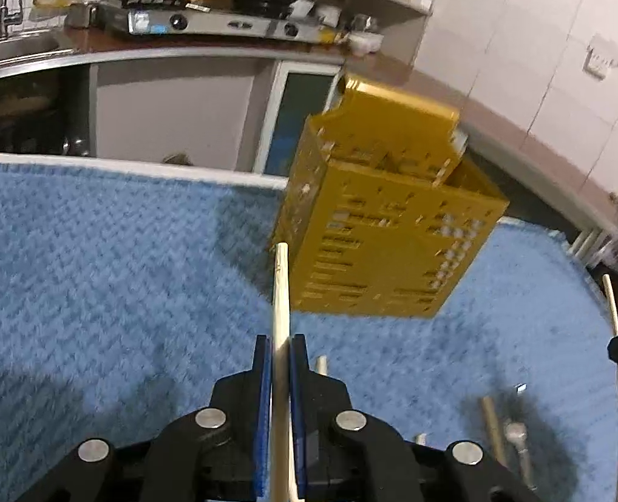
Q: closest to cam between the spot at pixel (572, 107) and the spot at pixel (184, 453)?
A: the spot at pixel (184, 453)
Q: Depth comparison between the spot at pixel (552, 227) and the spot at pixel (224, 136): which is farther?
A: the spot at pixel (224, 136)
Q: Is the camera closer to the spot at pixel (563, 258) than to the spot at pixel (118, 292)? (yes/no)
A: no
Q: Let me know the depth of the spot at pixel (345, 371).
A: 262 millimeters
